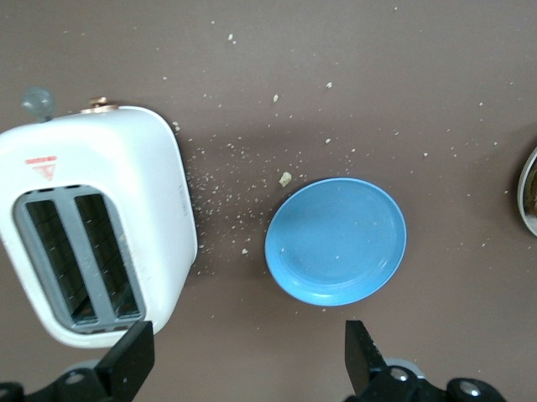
(1) Of the blue plate near <336, 240> and the white toaster near <92, 235>, which do my fingertips lie closer to? Use a full sentence.
Solution: Of the blue plate near <336, 240> and the white toaster near <92, 235>, the one with less distance to the fingertips is the white toaster.
